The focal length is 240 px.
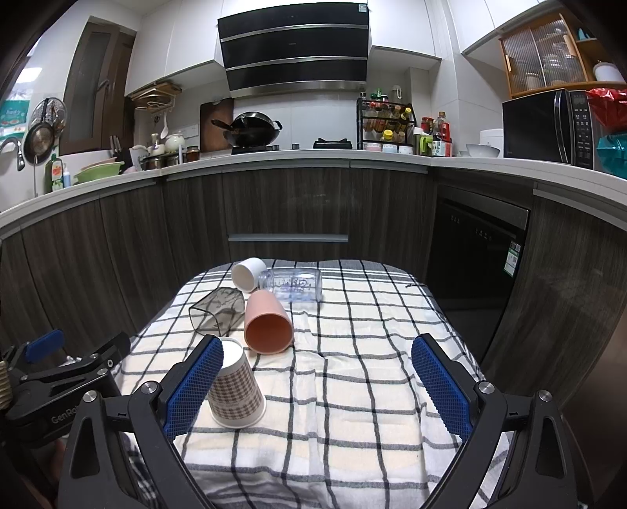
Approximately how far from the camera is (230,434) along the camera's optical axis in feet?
0.717

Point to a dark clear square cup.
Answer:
[218, 311]

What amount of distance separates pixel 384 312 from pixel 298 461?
326 mm

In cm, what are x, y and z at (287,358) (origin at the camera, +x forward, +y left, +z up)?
(34.6, 4.4, -13.4)

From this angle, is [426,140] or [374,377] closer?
[374,377]

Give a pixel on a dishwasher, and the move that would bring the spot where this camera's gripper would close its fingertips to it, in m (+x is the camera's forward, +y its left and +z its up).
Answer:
(475, 250), offset (0.541, -0.524, 0.100)

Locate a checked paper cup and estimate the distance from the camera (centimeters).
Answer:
[234, 391], 21.6 centimeters

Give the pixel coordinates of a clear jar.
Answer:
(294,283)

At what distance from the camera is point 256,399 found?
0.800 ft

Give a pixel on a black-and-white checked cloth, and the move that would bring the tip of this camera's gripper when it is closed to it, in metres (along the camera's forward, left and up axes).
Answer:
(372, 352), offset (0.228, -0.087, -0.094)

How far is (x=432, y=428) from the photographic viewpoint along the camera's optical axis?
21.8cm

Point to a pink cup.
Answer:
(269,320)

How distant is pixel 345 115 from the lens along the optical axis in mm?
1357

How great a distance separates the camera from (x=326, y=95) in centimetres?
130.4

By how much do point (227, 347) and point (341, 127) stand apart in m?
1.570

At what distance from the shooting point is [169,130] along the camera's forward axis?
1382 millimetres

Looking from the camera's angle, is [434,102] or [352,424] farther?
[434,102]

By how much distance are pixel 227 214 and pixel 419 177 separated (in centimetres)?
94.1

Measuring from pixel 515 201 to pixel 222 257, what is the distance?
1277 millimetres

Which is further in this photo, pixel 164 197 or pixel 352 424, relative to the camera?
pixel 164 197

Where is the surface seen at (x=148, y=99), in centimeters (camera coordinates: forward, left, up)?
(102.6, 114.8, 116.4)

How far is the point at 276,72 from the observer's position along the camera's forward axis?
3.738 ft

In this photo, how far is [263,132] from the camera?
1150 millimetres
